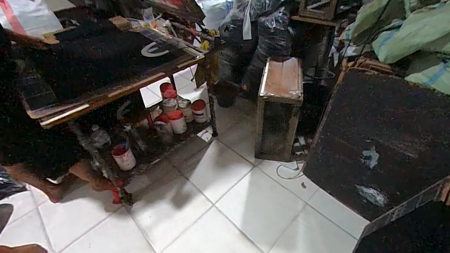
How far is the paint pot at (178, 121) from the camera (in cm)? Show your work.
Opposite edges: (173, 110), (181, 133)
Actual size ~ 18.0 cm
Size in the image = sqrt((181 - 173)**2 + (133 - 110)**2) = 24 px
Focal length ~ 220 px
Depth = focal length * actual size / size in the image = 220 * 18.0 / 24 = 165.0 cm
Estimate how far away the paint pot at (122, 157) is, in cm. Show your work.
Opposite edges: (116, 145), (131, 169)
Actual size ~ 17.3 cm
Size in the image = sqrt((131 - 116)**2 + (169 - 145)**2) = 28 px
Depth = focal length * actual size / size in the image = 220 * 17.3 / 28 = 135.9 cm
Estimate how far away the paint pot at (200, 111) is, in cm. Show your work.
Opposite edges: (197, 99), (201, 123)
Actual size ~ 17.8 cm
Size in the image = sqrt((201 - 197)**2 + (123 - 99)**2) = 24 px
Depth = focal length * actual size / size in the image = 220 * 17.8 / 24 = 163.2 cm
